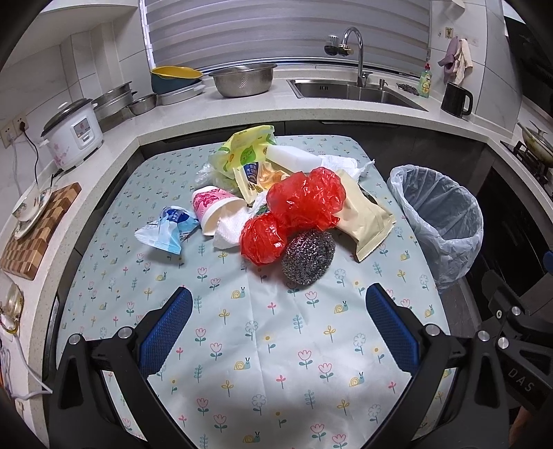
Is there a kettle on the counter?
Yes, a black kettle stands on the counter to the right of the sink.
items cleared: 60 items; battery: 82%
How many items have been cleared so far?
60 items
Can you see whether the floral tablecloth at pixel x=262, y=345 or the beige pouch at pixel x=369, y=220 is farther from the camera?
The beige pouch.
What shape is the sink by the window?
The sink is rectangular.
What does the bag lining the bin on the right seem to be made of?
Clear plastic
Along the viewing direction, how far away is point x=183, y=81?
Approx. 0.725 m.
